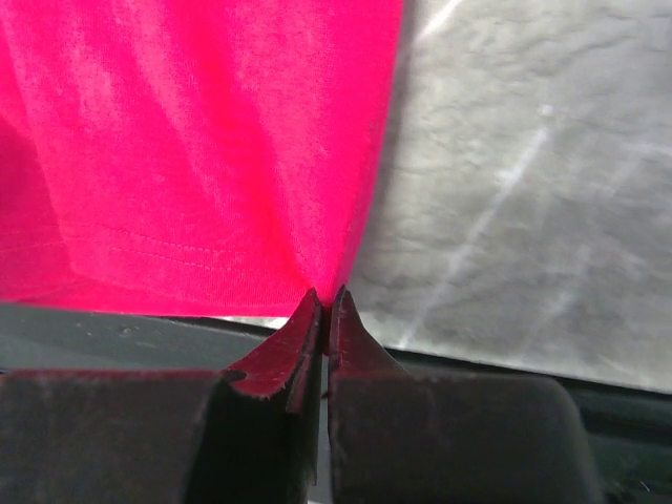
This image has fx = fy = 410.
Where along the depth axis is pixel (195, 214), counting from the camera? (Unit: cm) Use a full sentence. The depth of pixel (195, 214) is 14.6 centimetres.
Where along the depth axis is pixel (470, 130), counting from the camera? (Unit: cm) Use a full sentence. The depth of pixel (470, 130) is 11.4 centimetres.
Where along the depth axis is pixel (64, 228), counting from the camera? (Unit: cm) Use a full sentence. The depth of pixel (64, 228) is 16.7 centimetres.
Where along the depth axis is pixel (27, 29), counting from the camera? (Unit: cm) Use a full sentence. The depth of pixel (27, 29) is 12.9 centimetres.
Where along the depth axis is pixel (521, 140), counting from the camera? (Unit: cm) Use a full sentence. The depth of pixel (521, 140) is 11.1 centimetres.
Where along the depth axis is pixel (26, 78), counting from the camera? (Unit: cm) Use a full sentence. The depth of pixel (26, 78) is 13.7 centimetres.
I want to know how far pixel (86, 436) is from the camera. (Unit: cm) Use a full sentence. In this image, the depth of pixel (86, 436) is roughly 3.1 centimetres.
